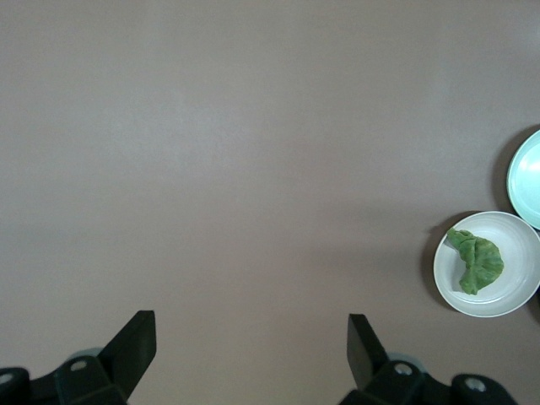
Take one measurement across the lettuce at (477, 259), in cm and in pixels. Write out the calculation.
Actual span ~ 11.0 cm
Edges: (469, 231), (485, 286)
Span in pixels = sqrt((485 - 469)**2 + (286 - 231)**2) = 57 px
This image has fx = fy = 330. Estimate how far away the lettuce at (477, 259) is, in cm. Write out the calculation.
Depth = focal length * actual span / span in pixels = 330 * 11.0 / 57 = 63.7 cm
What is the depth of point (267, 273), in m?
0.629
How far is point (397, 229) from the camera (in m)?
0.611
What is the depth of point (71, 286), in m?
0.645
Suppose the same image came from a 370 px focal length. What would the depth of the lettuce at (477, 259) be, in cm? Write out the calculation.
Depth = focal length * actual span / span in pixels = 370 * 11.0 / 57 = 71.4 cm
